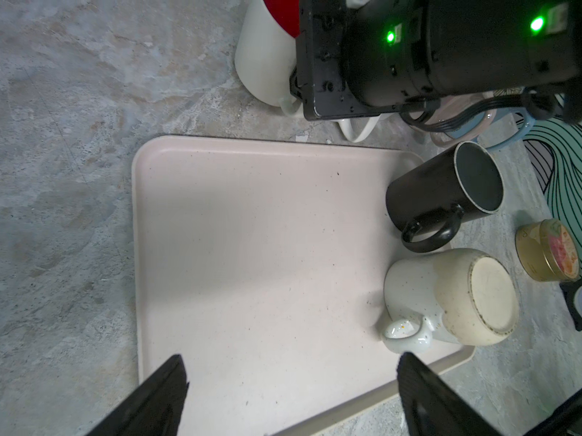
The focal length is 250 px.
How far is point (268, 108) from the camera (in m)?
0.298
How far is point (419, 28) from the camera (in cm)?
11.0
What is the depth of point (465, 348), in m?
0.316
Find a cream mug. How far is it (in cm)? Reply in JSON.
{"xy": [449, 294], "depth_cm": 22.1}
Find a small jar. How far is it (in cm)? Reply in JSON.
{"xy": [546, 250], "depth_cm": 39.0}
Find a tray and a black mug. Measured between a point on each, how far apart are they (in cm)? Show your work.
Tray: pixel (267, 242), depth ≈ 25.3 cm
Black mug: pixel (452, 191), depth ≈ 25.1 cm
Gap across the image ≈ 19.6 cm
Depth gap = 25.3 − 25.1 = 0.2 cm
Total distance = √(gap across the image² + depth gap²) = √(19.6² + 0.2²) = 19.6 cm
